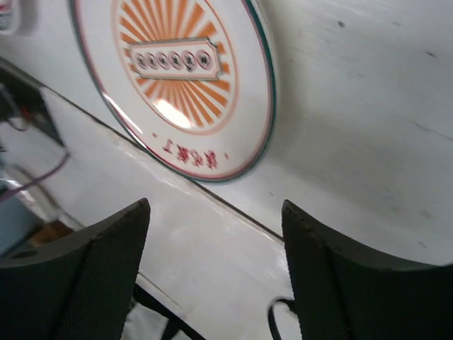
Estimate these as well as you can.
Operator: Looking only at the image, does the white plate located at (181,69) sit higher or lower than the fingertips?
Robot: Higher
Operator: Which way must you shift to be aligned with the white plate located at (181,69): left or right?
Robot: Left
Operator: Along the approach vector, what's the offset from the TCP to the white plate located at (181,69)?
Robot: Approx. 10.5 cm
